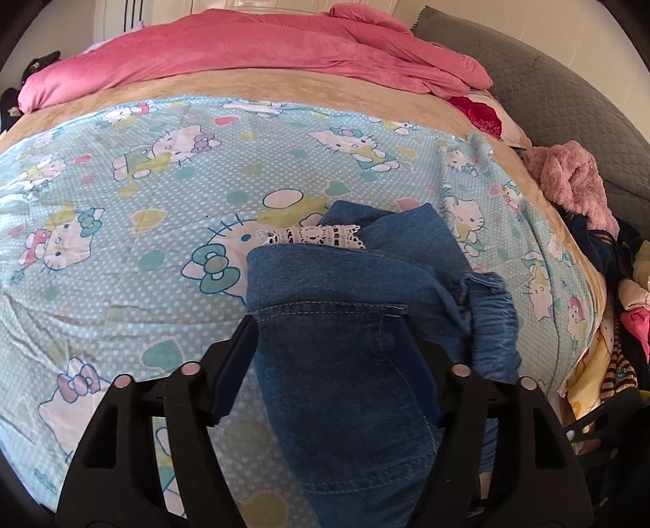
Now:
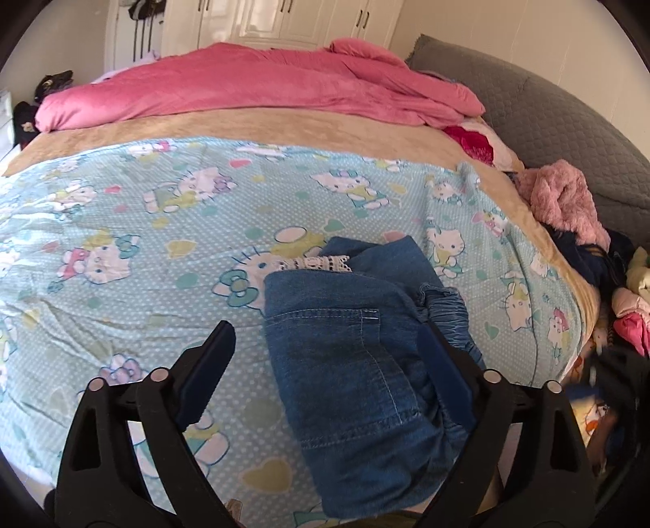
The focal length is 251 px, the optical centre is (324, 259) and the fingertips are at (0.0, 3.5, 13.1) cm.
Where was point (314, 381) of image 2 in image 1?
[319, 407]
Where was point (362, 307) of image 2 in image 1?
[384, 301]
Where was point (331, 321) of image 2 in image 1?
[340, 319]
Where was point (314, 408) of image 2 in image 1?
[320, 442]
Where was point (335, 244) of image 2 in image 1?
[340, 210]
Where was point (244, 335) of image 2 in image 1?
[221, 333]
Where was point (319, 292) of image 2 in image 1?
[323, 279]
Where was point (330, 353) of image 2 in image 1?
[340, 366]
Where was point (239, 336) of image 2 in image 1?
[215, 334]
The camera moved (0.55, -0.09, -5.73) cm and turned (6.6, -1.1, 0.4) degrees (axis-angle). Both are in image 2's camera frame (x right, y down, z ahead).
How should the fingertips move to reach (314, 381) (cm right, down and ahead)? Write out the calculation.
Same point in image 1: (319, 407)
Lens distortion: large, but it mostly cancels out here
Without the rotation = (319, 407) rotated by (-6.6, 1.1, -0.4) degrees = (325, 449)
Shift in y = 449 − 381 = 68 px
Pixels from centre = 449 − 259 = 190 px
Depth = (focal length × move down − pixels from centre × move ahead) / shift = (251 × (-0.09) − 190 × (-5.73)) / 68 = (-22.59 − (-1088.7)) / 68 = 1066.11 / 68 = 15.7 cm
Right of the camera ≈ -0.7 cm
Down from the camera ≈ 8.4 cm
From the fingertips = (right, down, depth) − fingertips = (-0.7, 8.4, 15.7) − (0.0, 3.5, 13.1) = (-0.7, 4.9, 2.6) cm
Between the fingers? no
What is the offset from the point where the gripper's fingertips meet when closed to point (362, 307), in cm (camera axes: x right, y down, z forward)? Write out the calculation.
Same point in image 1: (384, 301)
Lens distortion: small
Without the rotation = (384, 301) rotated by (-6.6, 1.1, -0.4) degrees = (391, 331)
Shift in x = 391 − 362 = 29 px
Pixels from centre = 391 − 324 = 67 px
Depth = (focal length × move right − pixels from centre × move ahead) / shift = (251 × 0.55 − 67 × (-5.73)) / 29 = (138.05 − (-383.91)) / 29 = 521.96 / 29 = 18.0 cm
Right of the camera = (x − centre x) × depth / focal length = (362 − 324) × 18.0 / 251 = 2.7 cm
Down from the camera = (y − centre y) × depth / focal length = (307 − 259) × 18.0 / 251 = 3.4 cm
From the fingertips = (right, down, depth) − fingertips = (2.7, 3.4, 18.0) − (0.0, 3.5, 13.1) = (2.7, -0.1, 4.9) cm
Between the fingers? no
